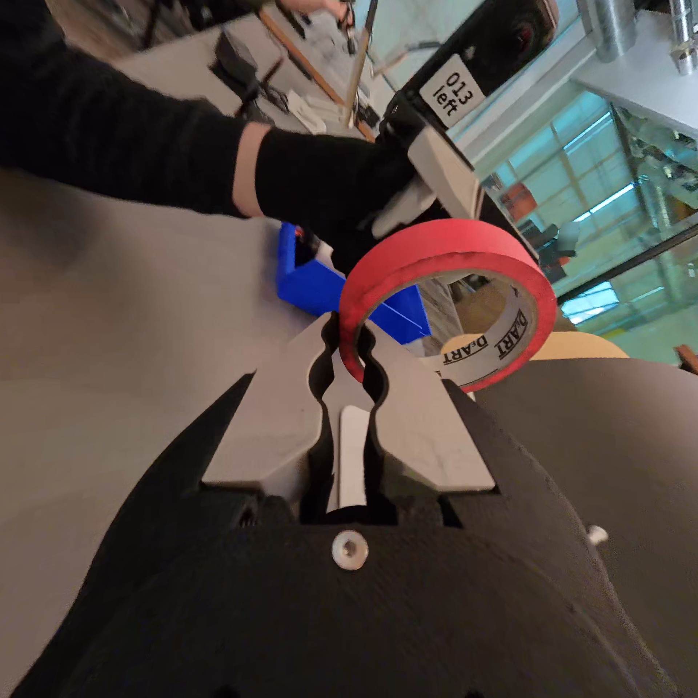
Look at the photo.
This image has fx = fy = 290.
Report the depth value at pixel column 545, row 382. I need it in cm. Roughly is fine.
The depth is 35cm.

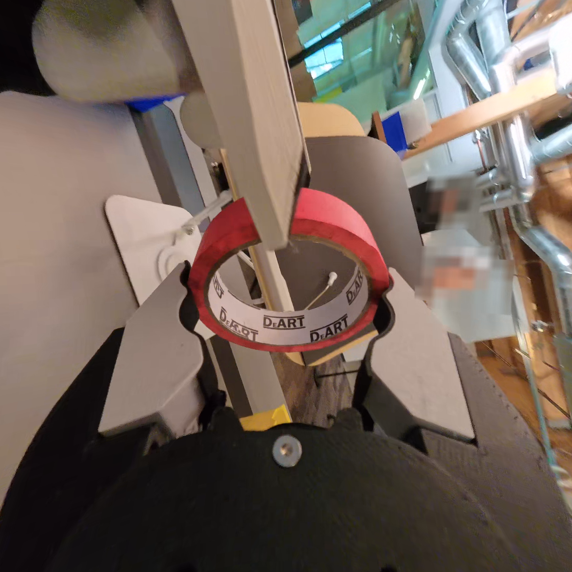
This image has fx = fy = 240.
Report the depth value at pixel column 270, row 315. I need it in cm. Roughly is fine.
The depth is 16cm.

